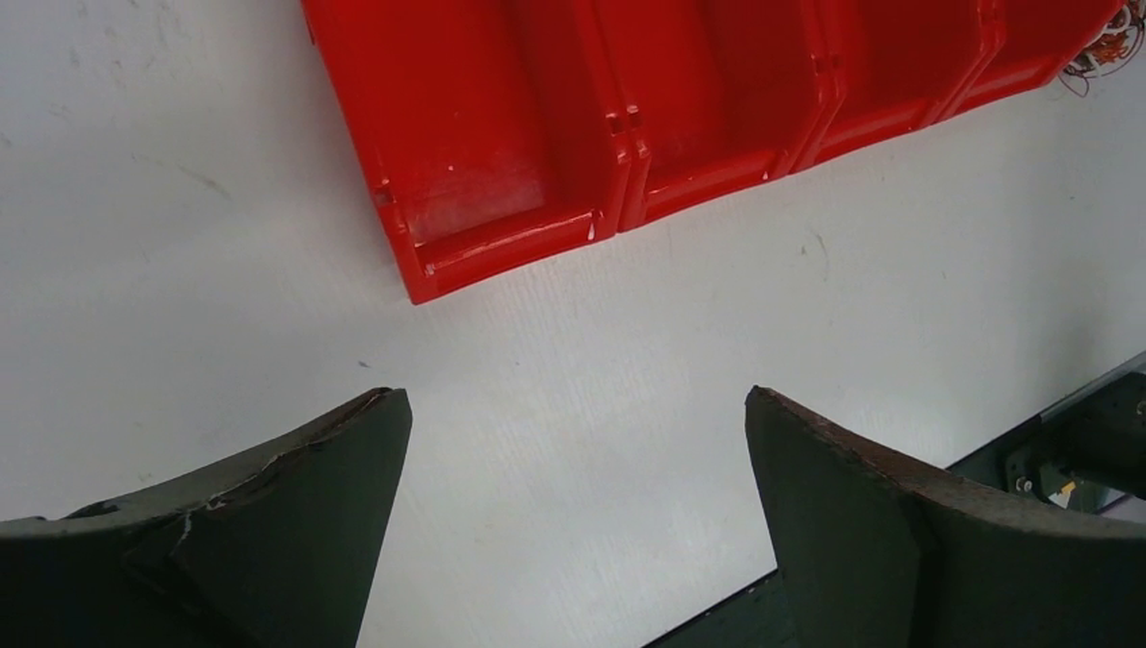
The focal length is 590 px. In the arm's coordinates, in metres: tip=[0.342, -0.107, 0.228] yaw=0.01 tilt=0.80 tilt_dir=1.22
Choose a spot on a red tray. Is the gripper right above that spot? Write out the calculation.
Red tray: pixel (475, 87)
Where the gripper would land: (459, 314)
Error right in the image ≈ 0.010 m
Error up in the image ≈ 0.127 m
Image right, in the arm's axes = (cos(yaw), sin(yaw)) = (cos(0.01), sin(0.01)) = (1.000, 0.010)
Image up, in the arm's axes = (-sin(yaw), cos(yaw)) = (-0.010, 1.000)
Move = error right × image right + error up × image up = 0.010 × (1.000, 0.010) + 0.127 × (-0.010, 1.000) = (0.009, 0.127) m
Target = tip + move = (0.342, -0.107) + (0.009, 0.127) = (0.351, 0.020) m
Length of the move = √(0.009² + 0.127²) = 0.127 m
Lined up (within 0.02 m)? 0.127 ≥ 0.02, so no
